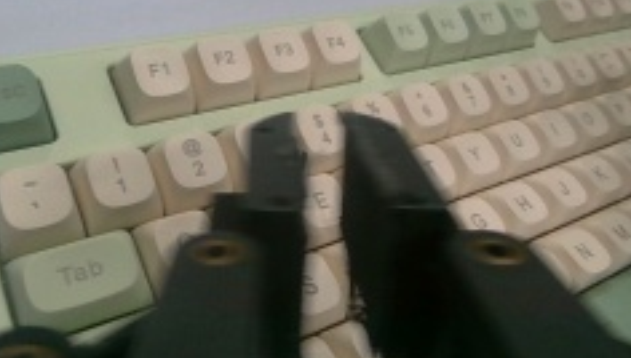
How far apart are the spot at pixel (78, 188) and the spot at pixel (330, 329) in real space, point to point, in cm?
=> 6.5
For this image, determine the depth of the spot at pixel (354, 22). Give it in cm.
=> 19.0
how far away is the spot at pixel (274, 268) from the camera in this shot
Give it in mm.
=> 75
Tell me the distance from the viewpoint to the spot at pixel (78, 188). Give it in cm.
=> 12.5
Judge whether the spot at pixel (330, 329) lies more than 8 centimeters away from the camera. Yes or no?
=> Yes.
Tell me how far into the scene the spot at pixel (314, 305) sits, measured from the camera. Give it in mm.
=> 131
